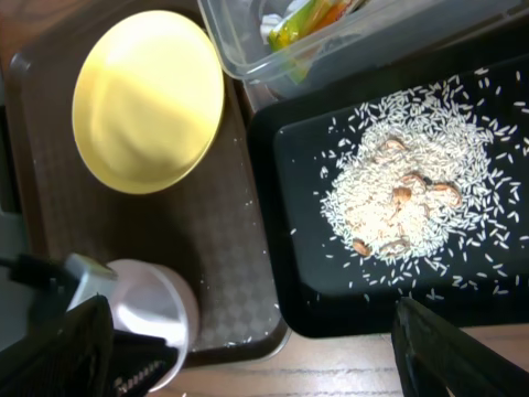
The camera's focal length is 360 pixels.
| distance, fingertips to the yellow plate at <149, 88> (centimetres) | 33 |
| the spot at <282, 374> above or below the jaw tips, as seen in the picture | below |
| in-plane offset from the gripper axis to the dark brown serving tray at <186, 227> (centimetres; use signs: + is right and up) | -6, -11 |
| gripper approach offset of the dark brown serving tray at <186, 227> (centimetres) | 24 |
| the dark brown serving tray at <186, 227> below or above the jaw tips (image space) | above |
